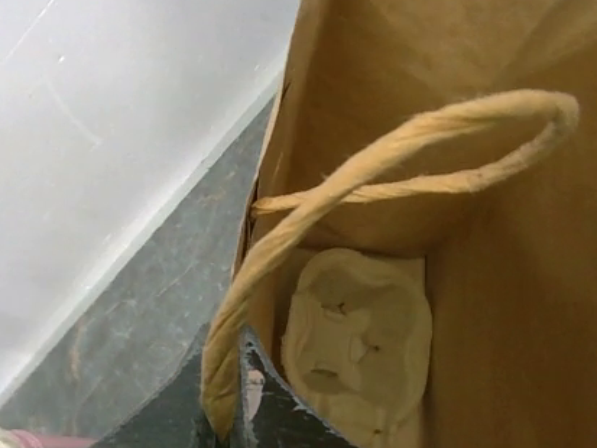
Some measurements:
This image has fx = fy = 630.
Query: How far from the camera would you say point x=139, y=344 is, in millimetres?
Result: It's about 641 mm away.
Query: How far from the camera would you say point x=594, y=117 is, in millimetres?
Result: It's about 231 mm away.
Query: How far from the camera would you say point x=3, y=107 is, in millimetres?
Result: It's about 539 mm away.
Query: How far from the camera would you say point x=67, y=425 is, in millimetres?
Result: It's about 649 mm away.
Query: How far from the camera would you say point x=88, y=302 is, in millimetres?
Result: It's about 699 mm away.
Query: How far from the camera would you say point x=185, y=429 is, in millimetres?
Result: It's about 82 mm away.
